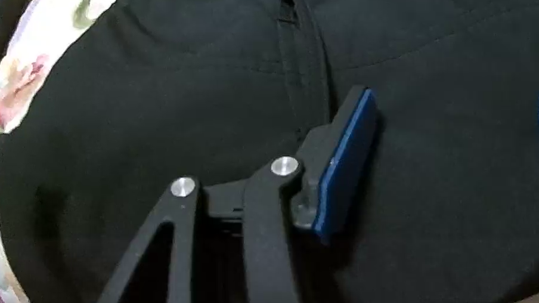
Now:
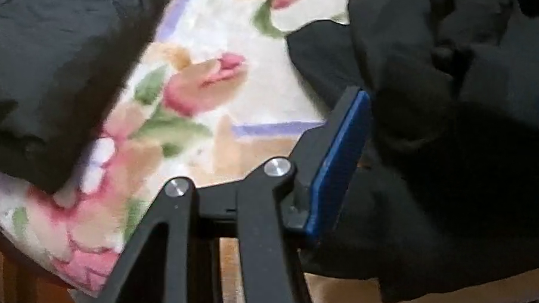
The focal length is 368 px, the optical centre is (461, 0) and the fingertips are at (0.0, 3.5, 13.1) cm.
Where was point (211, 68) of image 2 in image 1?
[25, 74]
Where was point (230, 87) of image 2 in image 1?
[29, 91]
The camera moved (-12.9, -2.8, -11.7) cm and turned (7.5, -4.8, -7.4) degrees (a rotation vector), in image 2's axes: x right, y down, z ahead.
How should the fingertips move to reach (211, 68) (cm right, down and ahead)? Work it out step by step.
In image 1: (25, 74)
Lens distortion: too large to triangulate
Depth by eye ≈ 26.2 cm
Right of the camera ≈ -21.7 cm
Down from the camera ≈ 5.9 cm
Offset = (right, down, depth) - fingertips = (-21.7, 5.9, 26.2) - (0.0, 3.5, 13.1) = (-21.7, 2.4, 13.1) cm
Between the fingers? no
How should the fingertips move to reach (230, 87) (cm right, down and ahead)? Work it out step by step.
In image 1: (29, 91)
Lens distortion: too large to triangulate
Depth by eye ≈ 24.7 cm
Right of the camera ≈ -18.6 cm
Down from the camera ≈ 7.0 cm
Offset = (right, down, depth) - fingertips = (-18.6, 7.0, 24.7) - (0.0, 3.5, 13.1) = (-18.6, 3.5, 11.6) cm
Between the fingers? no
